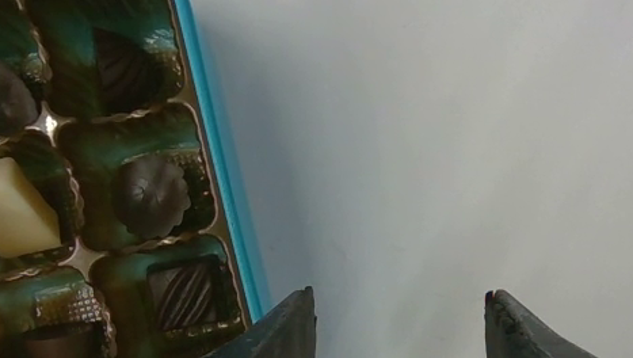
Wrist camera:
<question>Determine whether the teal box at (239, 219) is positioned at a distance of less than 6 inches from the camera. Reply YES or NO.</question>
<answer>NO.</answer>
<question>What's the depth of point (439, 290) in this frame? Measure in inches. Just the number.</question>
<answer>10</answer>
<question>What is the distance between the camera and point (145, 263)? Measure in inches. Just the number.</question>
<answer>8</answer>
